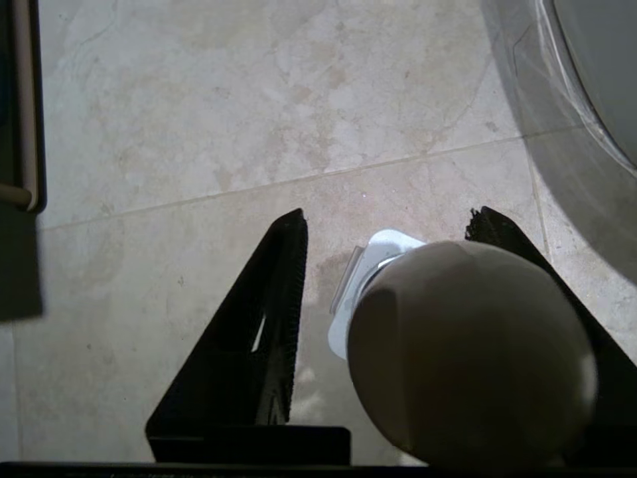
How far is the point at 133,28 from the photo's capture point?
539 mm

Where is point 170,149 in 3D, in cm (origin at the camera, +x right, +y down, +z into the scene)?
(-16.9, -10.3, 51.0)

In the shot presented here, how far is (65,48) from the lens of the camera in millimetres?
561

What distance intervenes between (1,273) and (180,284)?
0.785 feet

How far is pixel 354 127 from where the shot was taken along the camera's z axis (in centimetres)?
45.7

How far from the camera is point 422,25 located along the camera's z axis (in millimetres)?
449

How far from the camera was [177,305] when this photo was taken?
488mm

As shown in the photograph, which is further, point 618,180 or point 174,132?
point 174,132

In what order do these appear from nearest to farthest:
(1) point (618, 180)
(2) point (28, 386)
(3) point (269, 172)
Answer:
(1) point (618, 180) → (3) point (269, 172) → (2) point (28, 386)

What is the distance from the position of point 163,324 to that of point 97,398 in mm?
115

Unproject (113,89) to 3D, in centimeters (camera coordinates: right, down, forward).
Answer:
(-24.5, -17.9, 53.7)

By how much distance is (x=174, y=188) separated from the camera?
1.653 ft

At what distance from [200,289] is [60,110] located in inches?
11.50

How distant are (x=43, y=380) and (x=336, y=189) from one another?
407mm

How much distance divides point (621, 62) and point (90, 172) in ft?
1.820

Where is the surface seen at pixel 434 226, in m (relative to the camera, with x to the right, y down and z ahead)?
(0.117, -0.014, 0.427)

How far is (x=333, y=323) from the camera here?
441mm

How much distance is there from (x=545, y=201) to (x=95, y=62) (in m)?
0.544

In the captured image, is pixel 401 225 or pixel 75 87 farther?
pixel 75 87

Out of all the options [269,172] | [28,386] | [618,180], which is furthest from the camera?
[28,386]

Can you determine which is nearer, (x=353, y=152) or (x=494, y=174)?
(x=494, y=174)

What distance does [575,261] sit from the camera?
0.389m

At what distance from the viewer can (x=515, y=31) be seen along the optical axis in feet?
1.392
